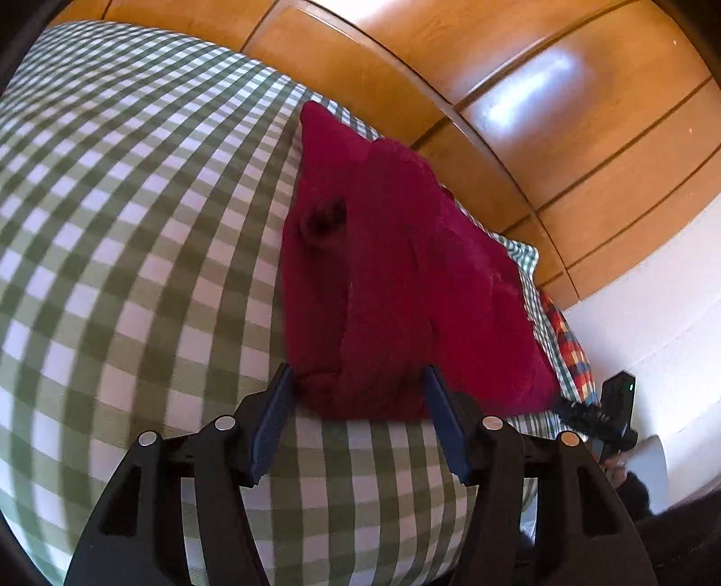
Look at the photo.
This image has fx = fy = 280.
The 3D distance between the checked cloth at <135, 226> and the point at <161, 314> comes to 5.7 centimetres.
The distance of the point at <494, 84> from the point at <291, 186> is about 49.0 centimetres.
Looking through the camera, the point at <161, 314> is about 10.5 centimetres away.
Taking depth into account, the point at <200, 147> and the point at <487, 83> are 52.8 centimetres apart.
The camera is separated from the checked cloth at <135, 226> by 11.1 centimetres.
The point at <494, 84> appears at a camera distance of 37.2 centimetres.
